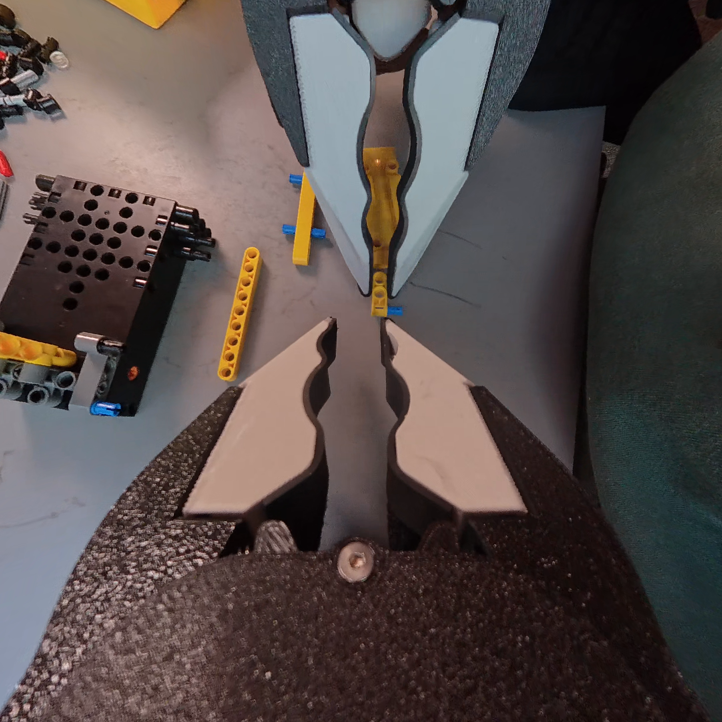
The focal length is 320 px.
**Question:** How far away from the viewer does the spot at [389, 13] sit? Reply in plain English.
**Answer:** The depth is 11.2 centimeters.

**Question:** Say how far the spot at [693, 4] is from the spot at [60, 92]. Reply in plain English.
**Answer:** Approximately 41.2 centimeters.

**Question:** Find the depth of the spot at [693, 4]. Reply in plain English.
**Answer:** It's roughly 21.5 centimeters from the lens.

